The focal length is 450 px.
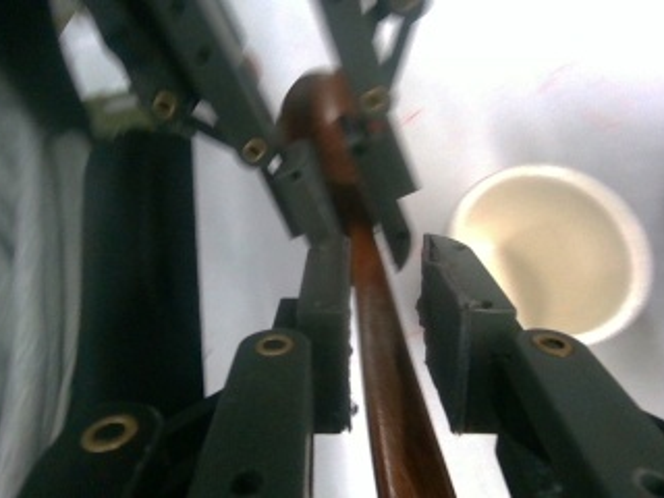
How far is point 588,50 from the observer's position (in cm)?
26.0

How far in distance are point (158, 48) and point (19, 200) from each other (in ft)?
0.776

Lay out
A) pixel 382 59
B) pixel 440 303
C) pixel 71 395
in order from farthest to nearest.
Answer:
1. pixel 71 395
2. pixel 382 59
3. pixel 440 303

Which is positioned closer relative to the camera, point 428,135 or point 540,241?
point 540,241

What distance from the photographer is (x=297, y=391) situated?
0.059 metres

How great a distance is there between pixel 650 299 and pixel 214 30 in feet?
0.711

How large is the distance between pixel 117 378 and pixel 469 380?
0.826ft

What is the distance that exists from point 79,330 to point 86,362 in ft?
0.062

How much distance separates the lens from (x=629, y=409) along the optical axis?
0.174ft

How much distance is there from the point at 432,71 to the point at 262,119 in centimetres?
18.2

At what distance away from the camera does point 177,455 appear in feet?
0.202

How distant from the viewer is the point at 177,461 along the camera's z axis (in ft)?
0.202

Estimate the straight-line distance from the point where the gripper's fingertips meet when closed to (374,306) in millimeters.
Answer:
20

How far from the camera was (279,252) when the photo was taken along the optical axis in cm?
22.0

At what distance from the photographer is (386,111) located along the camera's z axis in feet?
0.353

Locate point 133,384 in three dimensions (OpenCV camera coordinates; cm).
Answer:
(-11.7, 8.1, 27.0)

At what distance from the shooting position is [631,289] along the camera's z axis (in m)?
0.138

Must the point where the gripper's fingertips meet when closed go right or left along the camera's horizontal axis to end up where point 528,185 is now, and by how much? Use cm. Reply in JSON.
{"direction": "right", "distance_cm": 5.8}

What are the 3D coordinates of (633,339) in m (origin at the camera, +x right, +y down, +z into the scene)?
(0.137, 0.041, 0.199)

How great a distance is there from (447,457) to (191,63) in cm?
17.1

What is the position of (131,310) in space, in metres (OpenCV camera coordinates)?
(-0.123, 0.038, 0.281)

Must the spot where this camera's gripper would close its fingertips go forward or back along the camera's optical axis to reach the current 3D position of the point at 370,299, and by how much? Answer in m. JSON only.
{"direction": "back", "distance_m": 0.017}

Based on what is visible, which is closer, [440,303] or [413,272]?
[440,303]

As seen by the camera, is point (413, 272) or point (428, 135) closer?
point (413, 272)

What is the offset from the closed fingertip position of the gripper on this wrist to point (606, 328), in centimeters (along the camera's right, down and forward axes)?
(7.1, 1.8, 2.1)

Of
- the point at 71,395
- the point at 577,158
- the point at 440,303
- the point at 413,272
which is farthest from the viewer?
the point at 71,395

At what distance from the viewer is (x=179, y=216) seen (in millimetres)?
314
